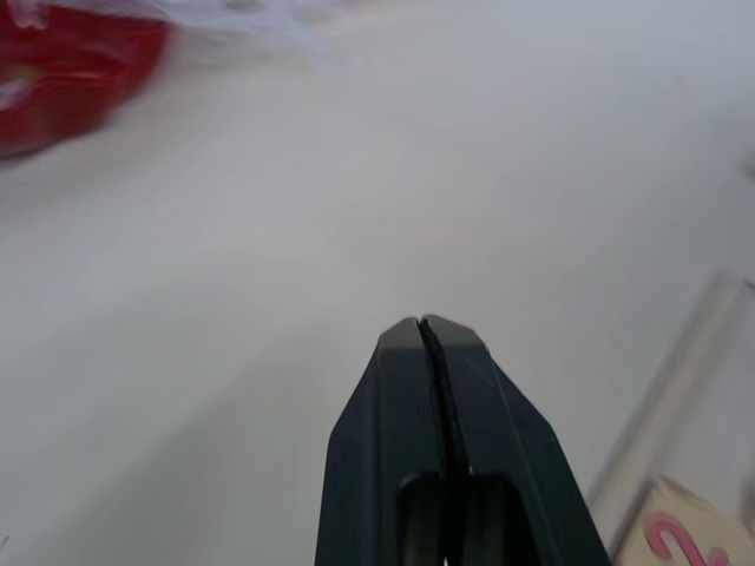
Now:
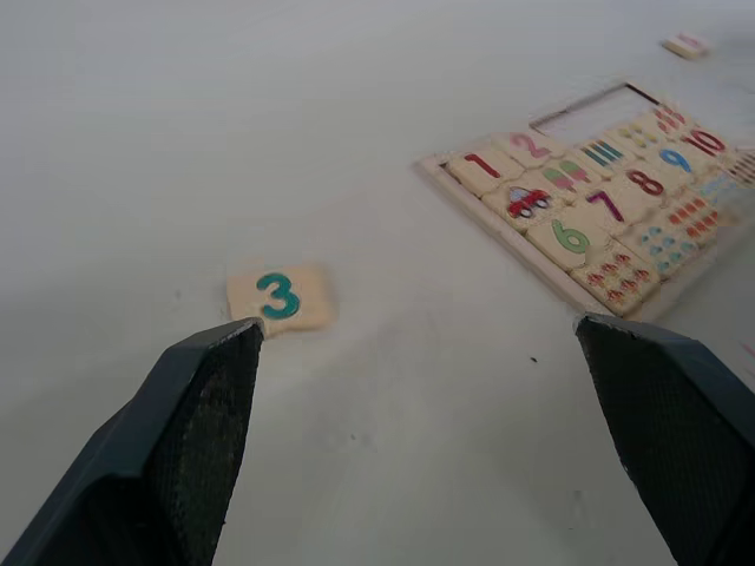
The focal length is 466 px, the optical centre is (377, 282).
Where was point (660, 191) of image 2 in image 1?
out of view
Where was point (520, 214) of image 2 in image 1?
out of view
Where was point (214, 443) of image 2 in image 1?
on the gripper
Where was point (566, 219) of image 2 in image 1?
out of view
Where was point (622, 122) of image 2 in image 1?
out of view
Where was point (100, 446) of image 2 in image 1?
on the gripper
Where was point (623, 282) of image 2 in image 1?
out of view
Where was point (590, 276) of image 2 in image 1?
out of view
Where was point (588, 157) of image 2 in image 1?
out of view
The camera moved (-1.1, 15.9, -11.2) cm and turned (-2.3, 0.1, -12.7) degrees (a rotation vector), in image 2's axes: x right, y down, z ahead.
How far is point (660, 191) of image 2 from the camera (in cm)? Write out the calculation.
Match in image 1: out of view, so can't triangulate
Estimated depth ≈ 24.6 cm
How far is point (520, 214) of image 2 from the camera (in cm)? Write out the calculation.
Match in image 1: out of view, so can't triangulate
Estimated depth ≈ 21.6 cm
